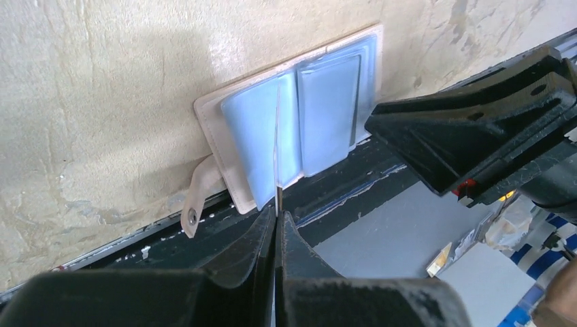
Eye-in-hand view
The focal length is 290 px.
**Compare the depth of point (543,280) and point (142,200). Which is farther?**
point (543,280)

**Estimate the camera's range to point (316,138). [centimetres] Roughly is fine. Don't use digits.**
twenty-four centimetres

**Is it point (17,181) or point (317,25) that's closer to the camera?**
point (17,181)

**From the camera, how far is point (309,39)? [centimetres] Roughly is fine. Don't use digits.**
twenty centimetres

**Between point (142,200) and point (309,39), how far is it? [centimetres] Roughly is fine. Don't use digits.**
sixteen centimetres

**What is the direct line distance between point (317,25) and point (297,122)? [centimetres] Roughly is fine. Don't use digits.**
seven centimetres

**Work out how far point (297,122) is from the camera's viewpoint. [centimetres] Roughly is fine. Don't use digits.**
twenty-two centimetres

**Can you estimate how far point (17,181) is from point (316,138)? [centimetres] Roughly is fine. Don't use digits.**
eighteen centimetres

